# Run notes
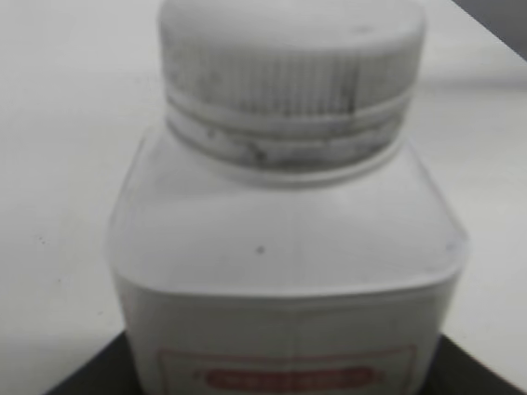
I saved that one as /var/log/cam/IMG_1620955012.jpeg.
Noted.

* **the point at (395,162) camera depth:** 27.3 cm
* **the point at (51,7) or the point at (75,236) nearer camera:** the point at (75,236)
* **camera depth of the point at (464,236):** 21.2 cm
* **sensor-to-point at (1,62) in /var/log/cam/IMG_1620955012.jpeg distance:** 37.5 cm
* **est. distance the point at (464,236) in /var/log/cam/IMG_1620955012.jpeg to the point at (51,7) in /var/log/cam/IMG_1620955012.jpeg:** 48.7 cm
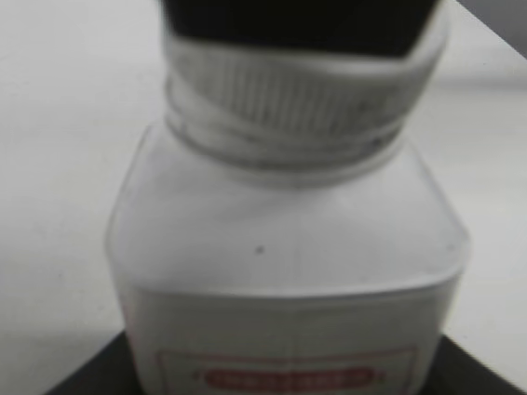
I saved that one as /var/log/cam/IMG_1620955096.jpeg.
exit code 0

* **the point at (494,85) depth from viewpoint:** 35.4 cm
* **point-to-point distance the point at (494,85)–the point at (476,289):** 22.6 cm
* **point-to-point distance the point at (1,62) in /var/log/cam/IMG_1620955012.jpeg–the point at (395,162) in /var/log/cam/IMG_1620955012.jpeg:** 32.2 cm
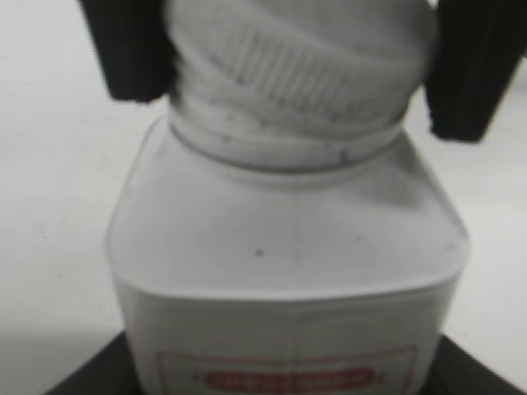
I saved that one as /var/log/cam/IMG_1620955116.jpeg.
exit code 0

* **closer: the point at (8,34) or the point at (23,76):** the point at (23,76)
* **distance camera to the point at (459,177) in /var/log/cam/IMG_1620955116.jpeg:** 25.4 cm
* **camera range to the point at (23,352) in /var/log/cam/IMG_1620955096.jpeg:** 15.6 cm
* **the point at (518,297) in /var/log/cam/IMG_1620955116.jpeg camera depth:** 18.6 cm
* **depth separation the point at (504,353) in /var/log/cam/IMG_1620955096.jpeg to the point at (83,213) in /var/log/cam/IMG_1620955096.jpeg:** 5.3 cm
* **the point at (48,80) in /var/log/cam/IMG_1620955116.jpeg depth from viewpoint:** 33.9 cm
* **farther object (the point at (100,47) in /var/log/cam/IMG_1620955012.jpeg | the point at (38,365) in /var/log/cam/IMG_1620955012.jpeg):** the point at (100,47) in /var/log/cam/IMG_1620955012.jpeg
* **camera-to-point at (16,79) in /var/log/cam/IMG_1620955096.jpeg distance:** 33.8 cm
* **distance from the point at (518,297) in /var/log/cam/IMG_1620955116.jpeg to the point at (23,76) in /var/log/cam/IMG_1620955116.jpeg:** 34.6 cm
